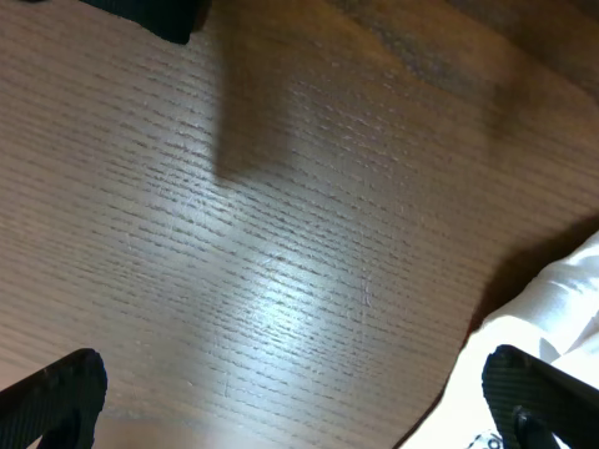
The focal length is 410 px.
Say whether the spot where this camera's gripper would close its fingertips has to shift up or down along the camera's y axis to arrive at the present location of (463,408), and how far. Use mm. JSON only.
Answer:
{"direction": "down", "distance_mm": 46}

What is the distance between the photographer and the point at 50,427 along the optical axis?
0.075 meters

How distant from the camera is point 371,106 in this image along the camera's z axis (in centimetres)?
12.5

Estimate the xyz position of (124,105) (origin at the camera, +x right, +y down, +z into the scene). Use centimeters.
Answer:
(-5.6, -3.8, 12.9)

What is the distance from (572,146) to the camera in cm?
12.7

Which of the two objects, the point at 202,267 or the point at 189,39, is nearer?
the point at 189,39

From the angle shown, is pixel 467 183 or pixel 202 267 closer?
pixel 467 183

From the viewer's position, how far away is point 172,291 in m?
0.162

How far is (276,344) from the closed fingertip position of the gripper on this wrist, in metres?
0.079

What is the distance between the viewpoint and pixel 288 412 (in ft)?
0.623

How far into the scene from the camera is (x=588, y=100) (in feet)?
0.396

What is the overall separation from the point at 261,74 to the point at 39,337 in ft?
0.500

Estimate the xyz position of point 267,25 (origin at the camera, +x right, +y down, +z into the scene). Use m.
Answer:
(-0.009, -0.057, 0.116)

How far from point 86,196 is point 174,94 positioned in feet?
0.169

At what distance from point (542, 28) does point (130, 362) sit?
0.651 ft

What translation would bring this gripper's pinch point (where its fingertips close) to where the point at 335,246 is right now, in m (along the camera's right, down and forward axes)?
(0.015, -0.026, 0.053)

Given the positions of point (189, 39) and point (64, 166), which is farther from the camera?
point (64, 166)

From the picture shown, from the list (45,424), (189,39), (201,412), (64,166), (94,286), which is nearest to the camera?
(45,424)

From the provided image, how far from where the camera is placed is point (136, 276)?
0.160 m

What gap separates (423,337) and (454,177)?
69 mm

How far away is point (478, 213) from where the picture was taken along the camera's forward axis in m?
0.139

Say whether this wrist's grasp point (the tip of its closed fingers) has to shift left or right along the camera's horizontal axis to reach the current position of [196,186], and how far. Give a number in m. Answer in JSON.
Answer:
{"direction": "left", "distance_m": 0.034}

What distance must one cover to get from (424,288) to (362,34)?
93mm

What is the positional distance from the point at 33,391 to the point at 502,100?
13.7cm

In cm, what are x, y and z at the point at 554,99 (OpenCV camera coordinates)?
(7.6, -3.8, 12.1)

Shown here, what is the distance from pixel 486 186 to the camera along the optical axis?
0.442 feet

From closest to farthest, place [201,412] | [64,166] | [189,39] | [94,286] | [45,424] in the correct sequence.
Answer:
[45,424]
[189,39]
[64,166]
[94,286]
[201,412]
